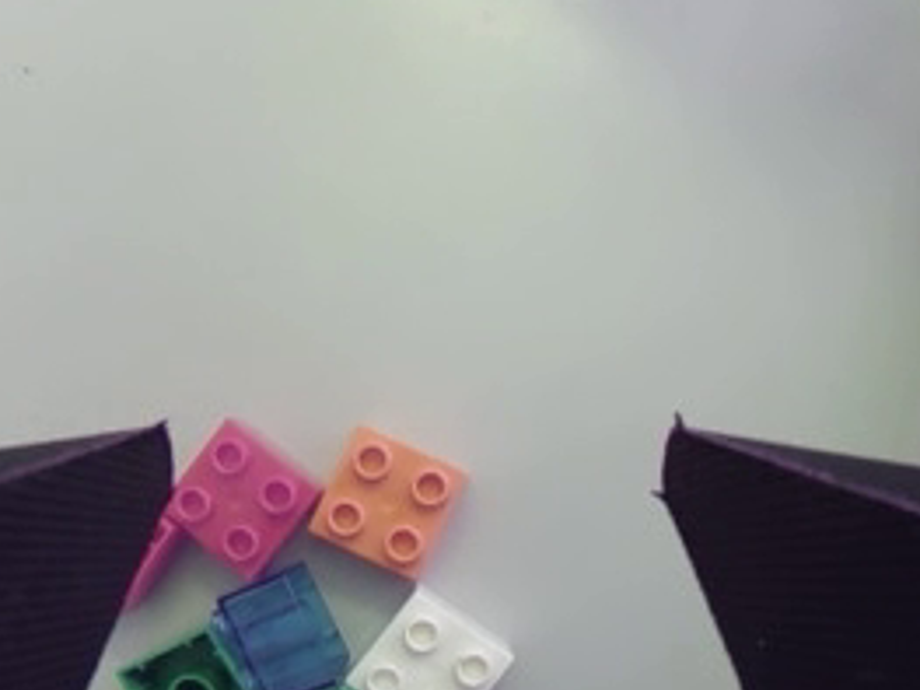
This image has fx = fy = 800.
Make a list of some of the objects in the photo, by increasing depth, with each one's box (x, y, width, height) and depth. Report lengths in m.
- pink toy brick: [164, 420, 154, 161]; 0.193 m
- orange toy brick: [311, 427, 154, 151]; 0.193 m

